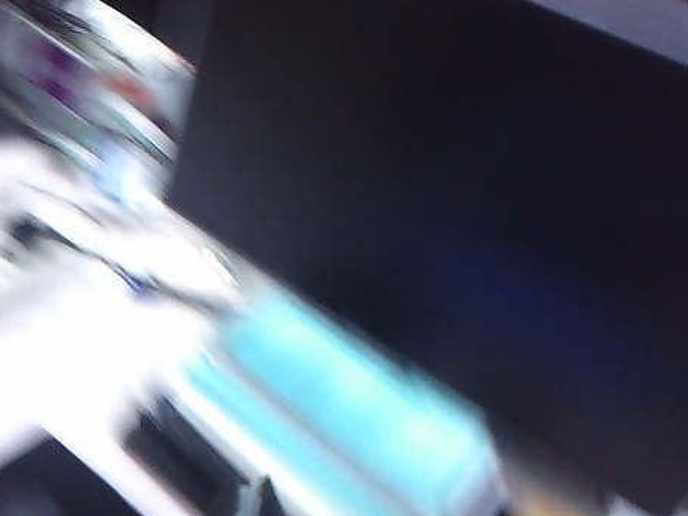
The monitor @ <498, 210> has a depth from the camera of 17.8 in.
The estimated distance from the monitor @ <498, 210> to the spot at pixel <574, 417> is 6.0 in.
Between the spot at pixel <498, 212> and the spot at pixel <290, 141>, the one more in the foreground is the spot at pixel <498, 212>.
